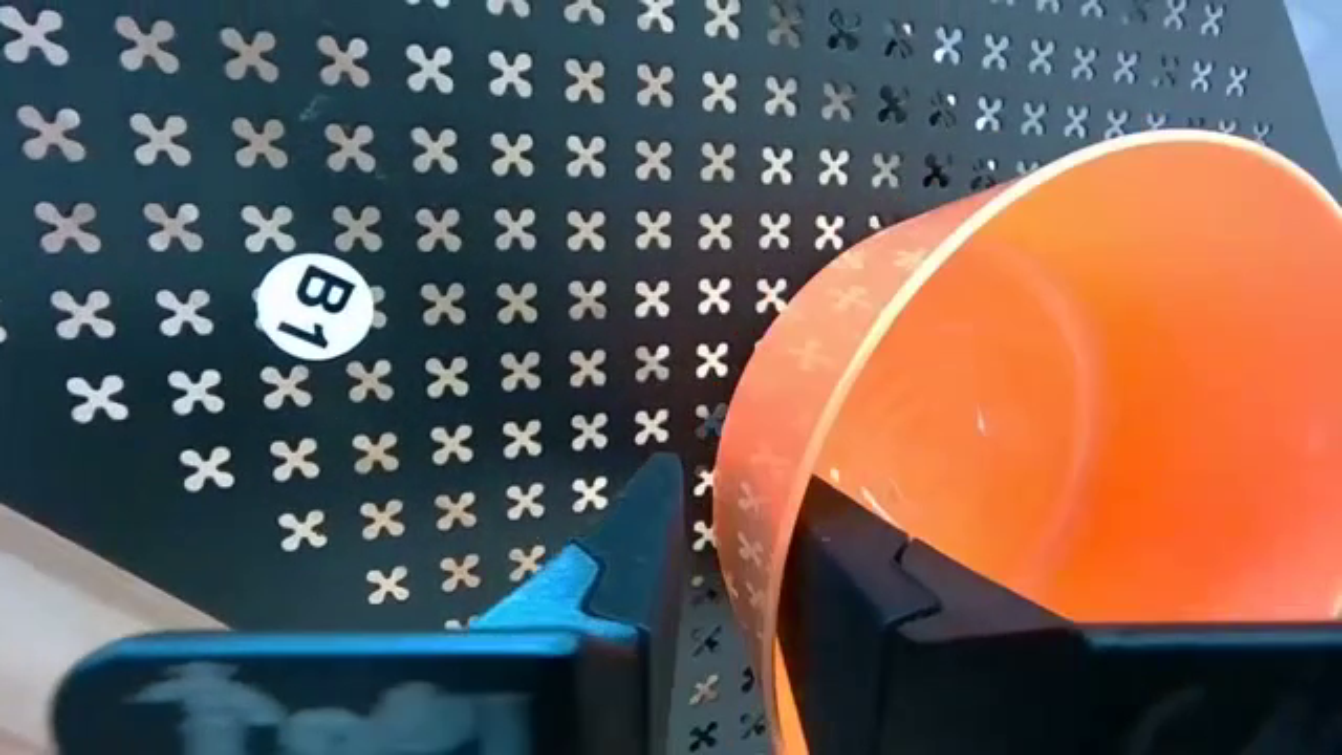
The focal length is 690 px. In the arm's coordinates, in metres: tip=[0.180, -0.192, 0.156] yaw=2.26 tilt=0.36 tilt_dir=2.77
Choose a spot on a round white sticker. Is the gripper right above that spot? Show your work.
Round white sticker: at (309, 305)
Where the gripper would land: (734, 490)
Error right in the picture ≈ -0.061 m
Error up in the picture ≈ 0.030 m
Picture right, in the arm's axes = (cos(yaw), sin(yaw)) = (cos(2.26), sin(2.26)) = (-0.636, 0.772)
Picture up, in the arm's axes = (-sin(yaw), cos(yaw)) = (-0.772, -0.636)
Move = error right × picture right + error up × picture up = -0.061 × (-0.636, 0.772) + 0.030 × (-0.772, -0.636) = (0.016, -0.066) m
Goal = tip + move = (0.180, -0.192) + (0.016, -0.066) = (0.196, -0.258) m
Length of the move = √(0.016² + (-0.066)²) = 0.068 m
Lined up (within 0.02 m)? 0.068 ≥ 0.02, so no
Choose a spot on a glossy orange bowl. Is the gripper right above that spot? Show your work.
Glossy orange bowl: at (1026, 439)
Where the gripper would land: (734, 490)
Error right in the picture ≈ 0.073 m
Error up in the picture ≈ -0.002 m
Picture right, in the arm's axes = (cos(yaw), sin(yaw)) = (cos(2.26), sin(2.26)) = (-0.636, 0.772)
Picture up, in the arm's axes = (-sin(yaw), cos(yaw)) = (-0.772, -0.636)
Move = error right × picture right + error up × picture up = 0.073 × (-0.636, 0.772) + (-0.002) × (-0.772, -0.636) = (-0.045, 0.058) m
Goal = tip + move = (0.180, -0.192) + (-0.045, 0.058) = (0.135, -0.134) m
Length of the move = √((-0.045)² + 0.058²) = 0.073 m
Lined up (within 0.02 m)? 0.073 ≥ 0.02, so no
